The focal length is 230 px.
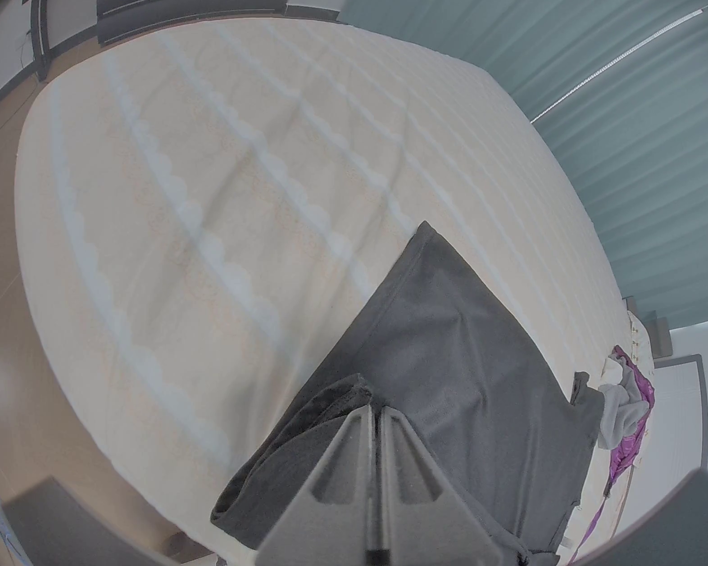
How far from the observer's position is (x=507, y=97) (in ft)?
2.41

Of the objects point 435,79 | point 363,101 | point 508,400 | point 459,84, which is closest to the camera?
point 508,400

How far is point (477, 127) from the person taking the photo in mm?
392

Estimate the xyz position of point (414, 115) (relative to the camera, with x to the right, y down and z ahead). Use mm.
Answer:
(83, -246, 293)

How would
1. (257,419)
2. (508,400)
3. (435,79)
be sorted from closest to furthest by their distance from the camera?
(257,419)
(508,400)
(435,79)

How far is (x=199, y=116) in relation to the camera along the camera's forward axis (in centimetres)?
16.2

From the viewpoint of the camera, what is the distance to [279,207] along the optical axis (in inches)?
6.70

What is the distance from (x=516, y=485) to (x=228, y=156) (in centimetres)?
44.4

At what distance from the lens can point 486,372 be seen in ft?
0.64

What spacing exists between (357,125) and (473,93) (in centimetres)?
54.1

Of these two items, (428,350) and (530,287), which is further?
(530,287)

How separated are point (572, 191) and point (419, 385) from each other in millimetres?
1176

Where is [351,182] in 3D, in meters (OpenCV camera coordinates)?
(-0.004, -0.091, 0.203)

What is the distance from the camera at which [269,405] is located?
131 millimetres

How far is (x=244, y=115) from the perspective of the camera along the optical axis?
0.18 meters

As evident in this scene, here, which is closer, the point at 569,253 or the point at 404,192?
the point at 404,192

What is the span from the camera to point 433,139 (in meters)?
0.29

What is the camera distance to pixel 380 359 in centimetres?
16.0

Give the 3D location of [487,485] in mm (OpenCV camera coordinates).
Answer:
(130, 204, 163)

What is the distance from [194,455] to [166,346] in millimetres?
68

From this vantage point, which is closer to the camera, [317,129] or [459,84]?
[317,129]

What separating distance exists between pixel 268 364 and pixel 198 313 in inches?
2.11

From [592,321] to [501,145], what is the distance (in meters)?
0.48
